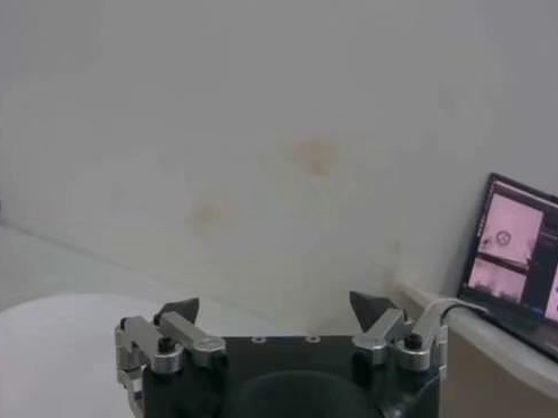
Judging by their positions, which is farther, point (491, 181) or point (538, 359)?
point (491, 181)

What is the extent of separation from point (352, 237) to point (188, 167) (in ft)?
1.109

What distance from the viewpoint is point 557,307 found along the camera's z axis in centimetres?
72.5

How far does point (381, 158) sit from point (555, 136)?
34.8 cm

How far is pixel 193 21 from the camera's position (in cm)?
66.2

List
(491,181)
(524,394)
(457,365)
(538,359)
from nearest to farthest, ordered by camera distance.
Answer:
1. (524,394)
2. (538,359)
3. (457,365)
4. (491,181)

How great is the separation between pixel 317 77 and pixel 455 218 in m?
0.378

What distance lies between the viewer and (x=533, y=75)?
737 mm

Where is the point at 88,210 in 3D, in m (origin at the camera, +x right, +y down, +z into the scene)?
(-0.353, 0.003, 0.672)

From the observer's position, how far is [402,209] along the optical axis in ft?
2.397

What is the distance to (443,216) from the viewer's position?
0.740m

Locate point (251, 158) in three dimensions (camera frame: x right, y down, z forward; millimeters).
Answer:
(-51, -93, 693)

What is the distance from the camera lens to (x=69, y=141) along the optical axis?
2.180 ft

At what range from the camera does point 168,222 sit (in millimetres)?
688

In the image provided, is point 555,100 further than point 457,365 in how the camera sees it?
Yes

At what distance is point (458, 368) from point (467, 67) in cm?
53.9

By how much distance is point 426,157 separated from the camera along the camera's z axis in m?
0.727

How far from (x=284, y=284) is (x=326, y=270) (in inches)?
3.35

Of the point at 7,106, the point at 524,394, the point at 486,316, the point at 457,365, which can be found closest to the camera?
the point at 524,394

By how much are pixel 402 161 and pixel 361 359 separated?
623mm

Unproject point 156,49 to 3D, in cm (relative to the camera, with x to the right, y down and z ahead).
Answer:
(-22.0, -28.5, 66.1)

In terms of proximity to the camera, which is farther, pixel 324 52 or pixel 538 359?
pixel 324 52

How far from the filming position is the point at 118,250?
683 mm
